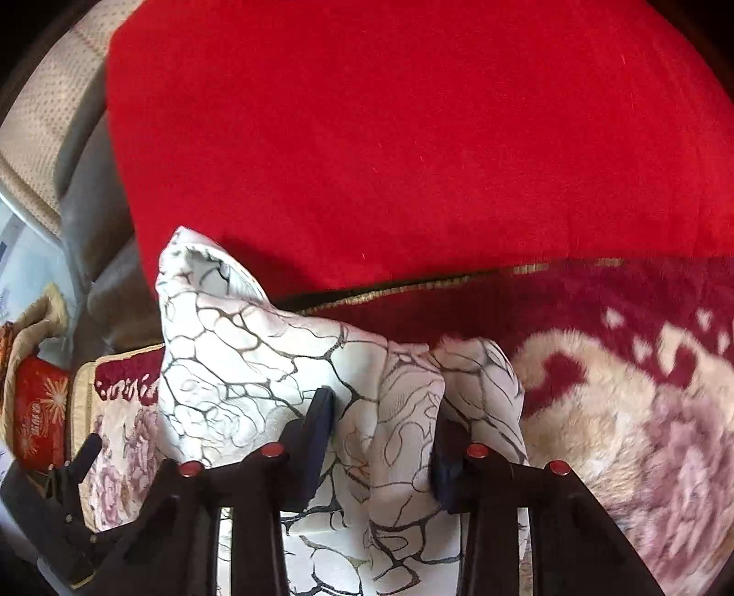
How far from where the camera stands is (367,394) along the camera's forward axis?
10.3cm

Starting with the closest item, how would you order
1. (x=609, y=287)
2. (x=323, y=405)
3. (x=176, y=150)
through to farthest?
(x=323, y=405), (x=609, y=287), (x=176, y=150)

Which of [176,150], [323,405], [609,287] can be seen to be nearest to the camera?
[323,405]

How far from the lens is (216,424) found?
12.5 cm

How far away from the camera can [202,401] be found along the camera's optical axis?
12.5 cm

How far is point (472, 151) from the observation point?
0.14m

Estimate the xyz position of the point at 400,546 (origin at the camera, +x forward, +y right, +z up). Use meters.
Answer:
(0.070, 0.009, -0.075)

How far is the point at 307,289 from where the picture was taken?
8.62 inches

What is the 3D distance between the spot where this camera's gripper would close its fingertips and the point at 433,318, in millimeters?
76

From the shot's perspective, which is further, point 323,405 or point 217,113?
point 217,113

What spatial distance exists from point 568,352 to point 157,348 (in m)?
0.48

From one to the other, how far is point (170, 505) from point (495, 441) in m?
0.11

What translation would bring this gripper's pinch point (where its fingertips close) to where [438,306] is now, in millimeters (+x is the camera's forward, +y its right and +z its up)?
(56, 43, 46)

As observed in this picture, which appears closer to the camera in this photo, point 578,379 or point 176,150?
point 578,379

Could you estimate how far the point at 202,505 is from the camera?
55 millimetres

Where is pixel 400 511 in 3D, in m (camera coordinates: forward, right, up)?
(0.075, 0.009, -0.061)

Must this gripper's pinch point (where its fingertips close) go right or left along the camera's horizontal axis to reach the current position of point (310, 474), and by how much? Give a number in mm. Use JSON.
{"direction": "left", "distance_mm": 20}

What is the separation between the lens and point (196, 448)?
4.93 inches

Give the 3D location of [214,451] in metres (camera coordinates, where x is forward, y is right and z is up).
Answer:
(0.123, -0.085, -0.071)

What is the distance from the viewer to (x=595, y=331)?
12.8 centimetres

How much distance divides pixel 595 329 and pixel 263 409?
0.611ft

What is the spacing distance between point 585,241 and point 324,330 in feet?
0.60

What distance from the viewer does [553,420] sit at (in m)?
0.12

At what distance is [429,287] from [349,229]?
6.9 centimetres

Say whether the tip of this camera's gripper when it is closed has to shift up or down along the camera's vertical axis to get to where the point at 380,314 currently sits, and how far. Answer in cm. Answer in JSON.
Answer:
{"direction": "up", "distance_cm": 4.0}

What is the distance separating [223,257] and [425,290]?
0.13m

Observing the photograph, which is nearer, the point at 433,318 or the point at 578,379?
the point at 578,379
